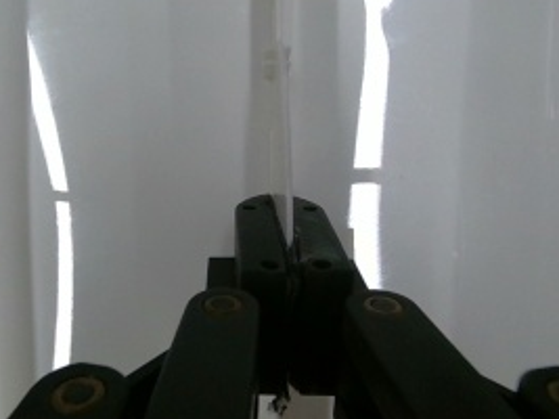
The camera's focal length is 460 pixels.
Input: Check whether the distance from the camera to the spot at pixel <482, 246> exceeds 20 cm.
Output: Nope.
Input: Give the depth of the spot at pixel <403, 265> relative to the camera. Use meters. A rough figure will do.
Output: ~0.17 m.
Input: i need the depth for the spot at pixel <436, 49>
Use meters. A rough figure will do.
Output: ~0.16 m.
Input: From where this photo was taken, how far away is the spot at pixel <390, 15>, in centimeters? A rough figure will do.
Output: ~16 cm.
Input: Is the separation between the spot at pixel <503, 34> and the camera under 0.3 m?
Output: Yep.
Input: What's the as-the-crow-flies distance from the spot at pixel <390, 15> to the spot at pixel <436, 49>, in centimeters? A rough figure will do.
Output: ~2 cm.
